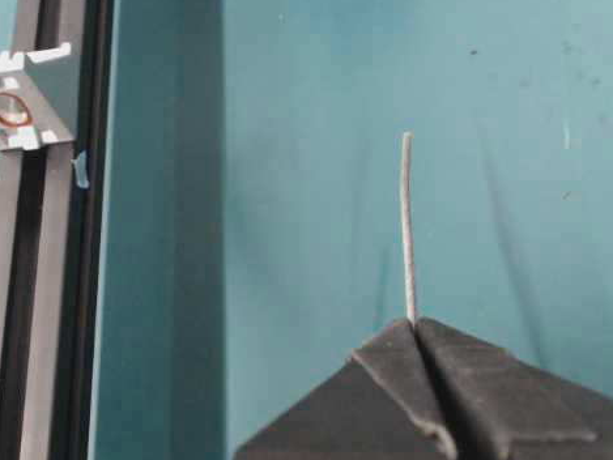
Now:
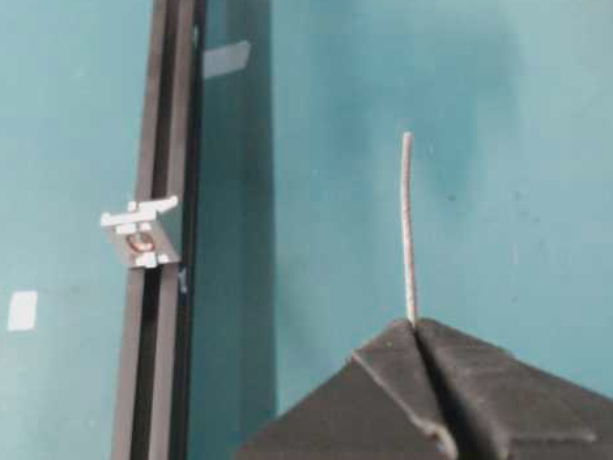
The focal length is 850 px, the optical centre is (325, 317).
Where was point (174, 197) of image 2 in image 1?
[66, 45]
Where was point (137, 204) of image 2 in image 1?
[12, 55]
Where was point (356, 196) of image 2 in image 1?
[338, 51]
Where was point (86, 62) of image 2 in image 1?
out of view
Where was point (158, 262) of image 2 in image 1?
[42, 141]
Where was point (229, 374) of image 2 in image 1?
[157, 305]
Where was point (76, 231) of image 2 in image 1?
out of view
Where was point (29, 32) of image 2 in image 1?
out of view
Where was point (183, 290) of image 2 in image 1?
[82, 184]
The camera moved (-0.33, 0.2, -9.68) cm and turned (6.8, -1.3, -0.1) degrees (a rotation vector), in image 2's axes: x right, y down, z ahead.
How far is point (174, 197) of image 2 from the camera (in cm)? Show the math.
In image 1: (66, 45)
Lens distortion: small
Without the rotation = (66, 45) rotated by (-6.8, 1.3, 0.1) degrees = (95, 154)
Parallax in x = 95 − 174 = -79 px
Pixels from centre = 95 − 325 = -230 px
Depth = (focal length × move right − pixels from centre × move ahead) / parallax = (850 × (-0.33) − (-230) × (-9.68)) / (-79) = (-280.5 − 2226.4) / (-79) = -2506.9 / (-79) = 31.7 cm
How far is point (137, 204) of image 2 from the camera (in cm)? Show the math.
In image 1: (12, 55)
Lens distortion: small
Without the rotation = (12, 55) rotated by (-6.8, 1.3, 0.1) degrees = (43, 163)
Parallax in x = 43 − 137 = -94 px
Pixels from centre = 43 − 325 = -282 px
Depth = (focal length × move right − pixels from centre × move ahead) / parallax = (850 × (-0.33) − (-282) × (-9.68)) / (-94) = (-280.5 − 2729.76) / (-94) = -3010.26 / (-94) = 32.0 cm
